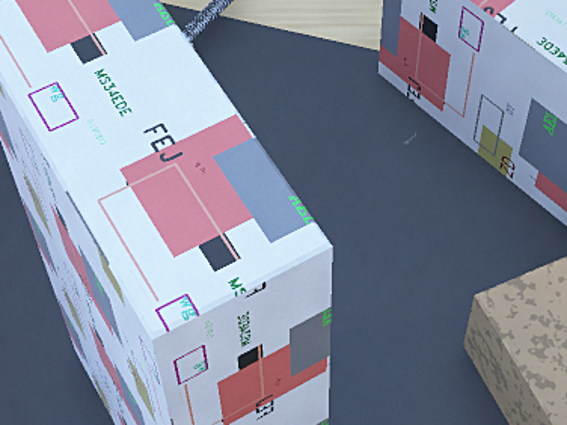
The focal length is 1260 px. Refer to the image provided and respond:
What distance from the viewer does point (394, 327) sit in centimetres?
41.9

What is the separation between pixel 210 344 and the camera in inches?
9.25

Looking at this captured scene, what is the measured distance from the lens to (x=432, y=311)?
1.384ft

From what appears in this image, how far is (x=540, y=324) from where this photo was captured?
0.38m

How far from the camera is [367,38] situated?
1.594ft
